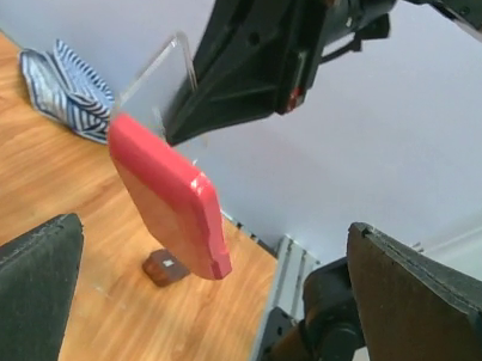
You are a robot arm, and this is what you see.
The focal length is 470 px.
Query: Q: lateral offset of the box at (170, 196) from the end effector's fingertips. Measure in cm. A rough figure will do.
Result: Left: 2 cm
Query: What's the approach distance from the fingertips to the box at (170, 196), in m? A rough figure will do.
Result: Around 0.04 m
